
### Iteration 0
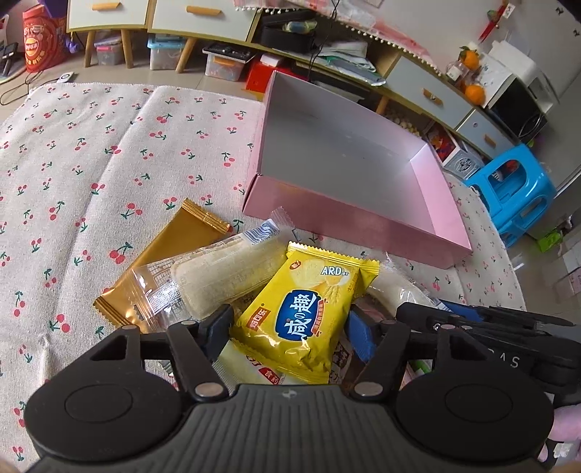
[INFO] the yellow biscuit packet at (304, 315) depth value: 13.4 cm.
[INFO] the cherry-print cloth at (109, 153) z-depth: 19.3 cm.
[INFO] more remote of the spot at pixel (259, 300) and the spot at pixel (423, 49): The spot at pixel (423, 49).

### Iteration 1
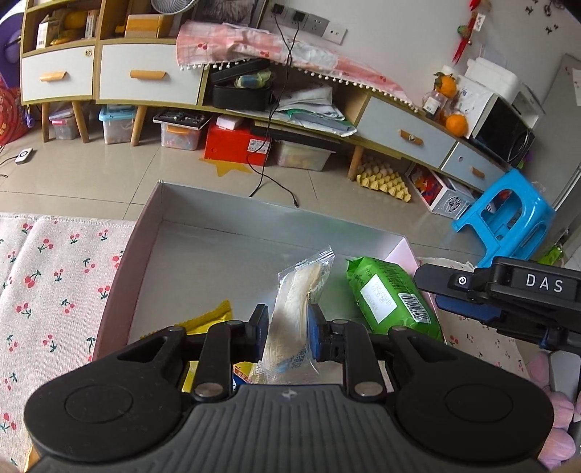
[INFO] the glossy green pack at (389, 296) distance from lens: 20.0 cm.
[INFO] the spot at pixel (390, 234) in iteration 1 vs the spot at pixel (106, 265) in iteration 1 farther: The spot at pixel (390, 234) in iteration 1.

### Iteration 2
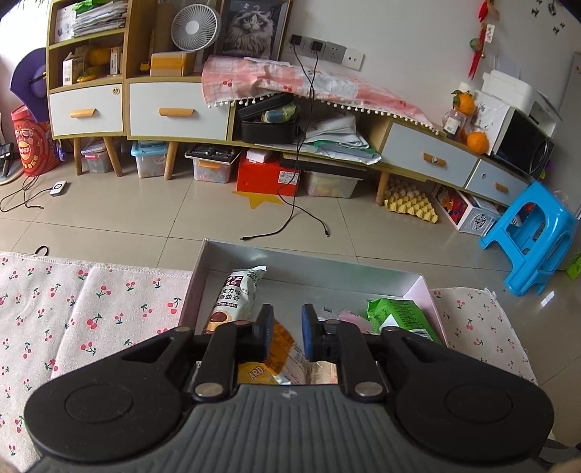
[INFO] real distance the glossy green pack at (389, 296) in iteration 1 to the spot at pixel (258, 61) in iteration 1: 76.3 cm.

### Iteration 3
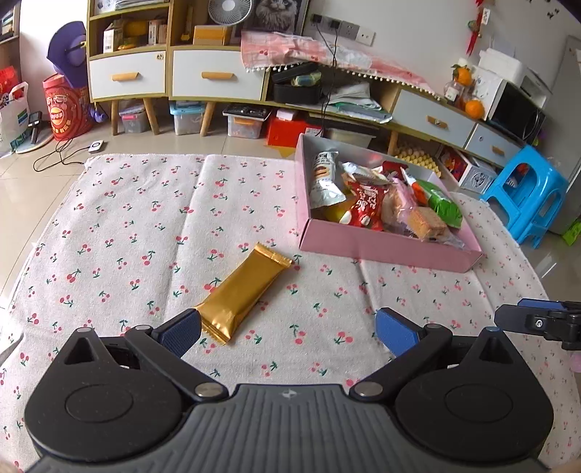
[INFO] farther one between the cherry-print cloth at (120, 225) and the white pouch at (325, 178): The white pouch.
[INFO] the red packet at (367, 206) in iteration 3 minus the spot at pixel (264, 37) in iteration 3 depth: -51.1 cm.
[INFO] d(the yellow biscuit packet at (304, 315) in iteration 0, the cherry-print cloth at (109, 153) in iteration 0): 21.4 cm.
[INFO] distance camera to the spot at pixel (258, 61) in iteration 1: 66.0 cm.
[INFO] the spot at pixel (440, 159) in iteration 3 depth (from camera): 139.6 cm.
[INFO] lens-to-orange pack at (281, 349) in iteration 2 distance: 19.6 cm.
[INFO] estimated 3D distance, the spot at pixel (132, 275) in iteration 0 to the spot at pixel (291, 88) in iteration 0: 27.6 cm.
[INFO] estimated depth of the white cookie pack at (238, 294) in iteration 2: 22.5 cm.
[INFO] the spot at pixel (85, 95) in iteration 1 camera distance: 60.6 cm.
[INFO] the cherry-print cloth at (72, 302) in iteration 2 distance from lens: 21.1 cm.
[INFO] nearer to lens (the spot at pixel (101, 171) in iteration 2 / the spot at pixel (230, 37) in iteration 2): The spot at pixel (230, 37) in iteration 2.
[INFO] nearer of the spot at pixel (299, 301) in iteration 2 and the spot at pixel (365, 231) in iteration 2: The spot at pixel (299, 301) in iteration 2.
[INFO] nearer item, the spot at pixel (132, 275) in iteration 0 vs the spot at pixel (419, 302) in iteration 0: The spot at pixel (132, 275) in iteration 0.
